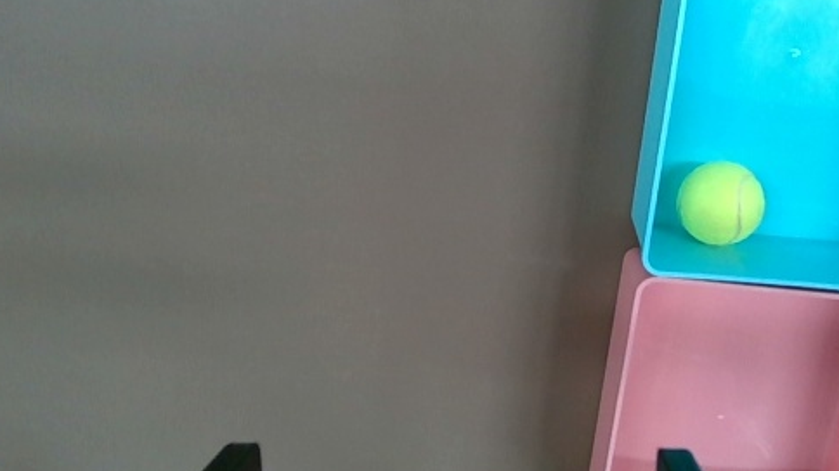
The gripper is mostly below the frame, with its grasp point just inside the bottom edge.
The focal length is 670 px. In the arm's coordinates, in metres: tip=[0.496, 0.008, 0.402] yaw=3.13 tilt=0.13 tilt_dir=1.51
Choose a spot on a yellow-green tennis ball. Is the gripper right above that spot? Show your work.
Yellow-green tennis ball: at (721, 203)
Going straight down, the gripper lands at: (493, 174)
Gap right in the picture ≈ 0.172 m
Gap up in the picture ≈ -0.015 m
Picture right, in the arm's axes = (cos(yaw), sin(yaw)) = (cos(3.13), sin(3.13)) = (-1.000, 0.012)
Picture up, in the arm's axes = (-sin(yaw), cos(yaw)) = (-0.012, -1.000)
Move = gap right × picture right + gap up × picture up = 0.172 × (-1.000, 0.012) + (-0.015) × (-0.012, -1.000) = (-0.172, 0.017) m
New position = tip + move = (0.496, 0.008) + (-0.172, 0.017) = (0.324, 0.025) m
Length of the move = √((-0.172)² + 0.017²) = 0.173 m
Lined up (within 0.02 m)? 0.173 ≥ 0.02, so no
